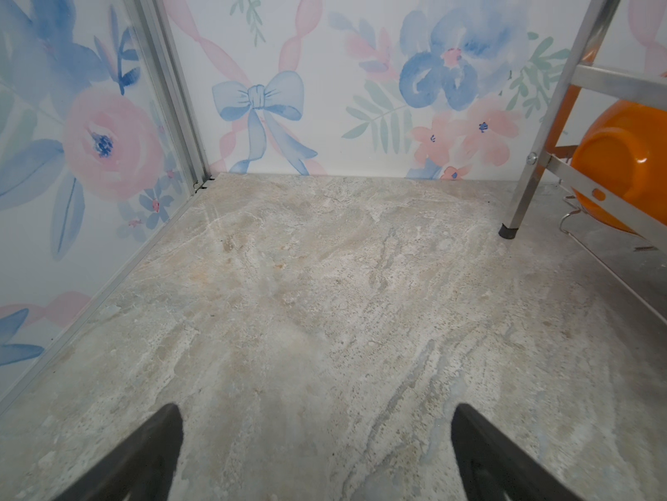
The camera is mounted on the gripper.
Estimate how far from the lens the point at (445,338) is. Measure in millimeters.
225 mm.
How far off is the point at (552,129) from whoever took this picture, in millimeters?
248 mm.
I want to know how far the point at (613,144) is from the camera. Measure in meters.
0.208 m.
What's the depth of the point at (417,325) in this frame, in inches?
9.2 in.
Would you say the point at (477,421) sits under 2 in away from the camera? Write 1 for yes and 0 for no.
0
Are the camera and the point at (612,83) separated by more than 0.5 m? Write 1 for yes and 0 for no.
0
